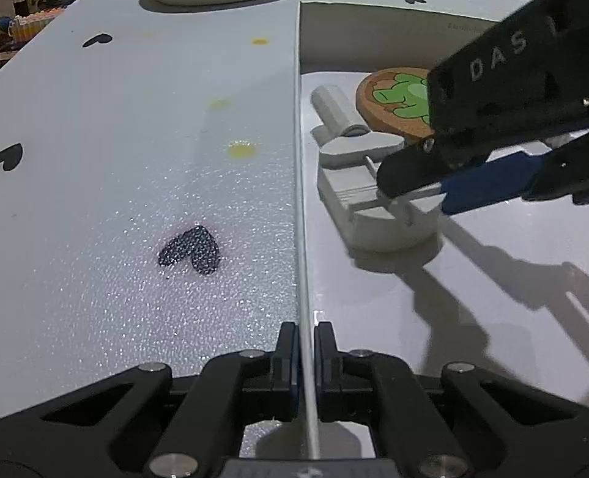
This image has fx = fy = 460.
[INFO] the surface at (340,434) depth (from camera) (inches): 5.7
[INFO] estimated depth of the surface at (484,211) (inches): 8.8
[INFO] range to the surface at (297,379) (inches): 4.0
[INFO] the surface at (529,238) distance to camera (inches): 8.3
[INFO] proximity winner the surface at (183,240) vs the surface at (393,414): surface at (393,414)
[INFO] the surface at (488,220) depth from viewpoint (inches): 8.6
